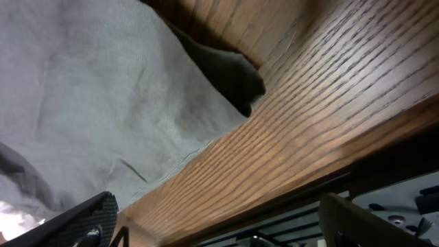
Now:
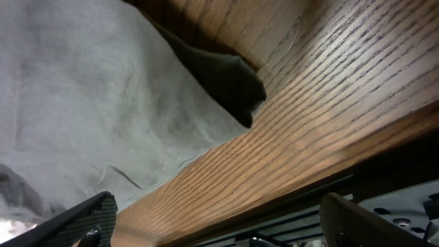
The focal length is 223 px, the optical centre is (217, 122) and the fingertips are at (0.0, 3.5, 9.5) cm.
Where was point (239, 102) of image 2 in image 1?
[240, 95]
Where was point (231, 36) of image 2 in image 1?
[234, 35]
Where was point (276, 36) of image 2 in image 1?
[275, 36]
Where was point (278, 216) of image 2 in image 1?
[279, 213]
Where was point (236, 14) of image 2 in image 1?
[240, 16]
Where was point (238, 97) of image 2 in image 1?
[240, 93]
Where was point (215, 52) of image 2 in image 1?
[219, 49]
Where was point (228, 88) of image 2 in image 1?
[231, 84]
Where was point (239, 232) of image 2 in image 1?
[240, 231]
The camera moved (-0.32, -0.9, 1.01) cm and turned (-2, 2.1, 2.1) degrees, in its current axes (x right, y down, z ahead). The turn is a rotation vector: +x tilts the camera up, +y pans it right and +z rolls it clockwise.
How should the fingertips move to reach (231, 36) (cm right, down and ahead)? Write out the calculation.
Match in image 1: (234, 35)
Lens distortion: small
Without the rotation = (234, 35) rotated by (2, -2.1, -2.1) degrees = (223, 26)
Disparity in y = 26 - 36 = -10 px
Pixels from centre = 26 - 122 = -96 px
Depth = (focal length * move down - pixels from centre * move ahead) / disparity = (223 * (-0.9) - (-96) * 1.01) / (-10) = (-200.7 - (-96.96)) / (-10) = -103.74 / (-10) = 10.4 cm
Right of the camera = (x - centre x) * depth / focal length = (231 - 217) * 10.4 / 223 = 0.7 cm
Down from the camera = (y - centre y) * depth / focal length = (36 - 122) * 10.4 / 223 = -4.0 cm
From the fingertips = (right, down, depth) - fingertips = (0.7, -4.0, 10.4) - (0.0, 3.5, 9.5) = (0.7, -7.5, 0.9) cm
Between the fingers? no
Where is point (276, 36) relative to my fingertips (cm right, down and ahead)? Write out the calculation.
Match in image 1: (275, 36)
Lens distortion: small
Without the rotation = (275, 36) rotated by (2, -2.1, -2.1) degrees = (264, 26)
Disparity in x = 264 - 276 = -12 px
Pixels from centre = 264 - 217 = 47 px
Depth = (focal length * move right - pixels from centre * move ahead) / disparity = (223 * (-0.32) - 47 * 1.01) / (-12) = (-71.36 - 47.47) / (-12) = -118.83 / (-12) = 9.9 cm
Right of the camera = (x - centre x) * depth / focal length = (276 - 217) * 9.9 / 223 = 2.6 cm
Down from the camera = (y - centre y) * depth / focal length = (36 - 122) * 9.9 / 223 = -3.8 cm
From the fingertips = (right, down, depth) - fingertips = (2.6, -3.8, 9.9) - (0.0, 3.5, 9.5) = (2.6, -7.3, 0.4) cm
Between the fingers? no
